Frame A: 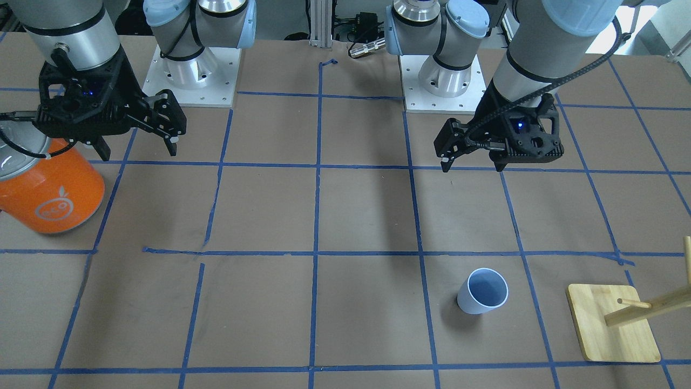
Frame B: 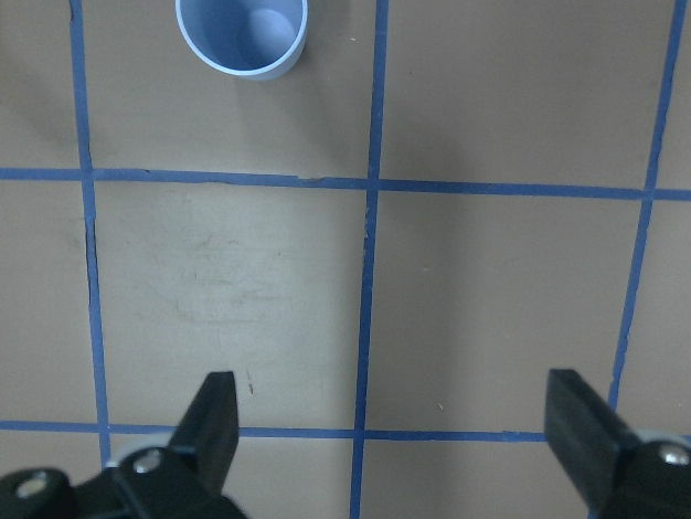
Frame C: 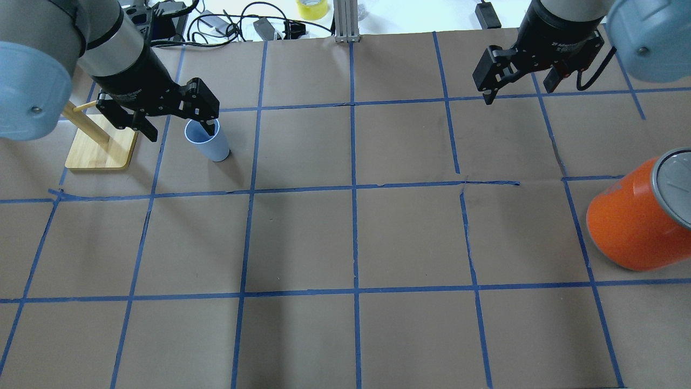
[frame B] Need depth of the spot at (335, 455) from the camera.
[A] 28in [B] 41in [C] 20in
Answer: [C]
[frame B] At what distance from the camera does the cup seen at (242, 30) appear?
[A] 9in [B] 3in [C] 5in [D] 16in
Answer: [D]
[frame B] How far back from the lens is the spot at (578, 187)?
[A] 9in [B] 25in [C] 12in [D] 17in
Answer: [D]
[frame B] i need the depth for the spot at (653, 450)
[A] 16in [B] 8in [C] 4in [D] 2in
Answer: [C]
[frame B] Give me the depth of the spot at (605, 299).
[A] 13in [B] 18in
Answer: [B]
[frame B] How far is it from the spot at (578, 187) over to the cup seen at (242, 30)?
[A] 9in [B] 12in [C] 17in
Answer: [B]
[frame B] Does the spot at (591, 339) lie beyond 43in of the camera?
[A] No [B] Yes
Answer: [A]
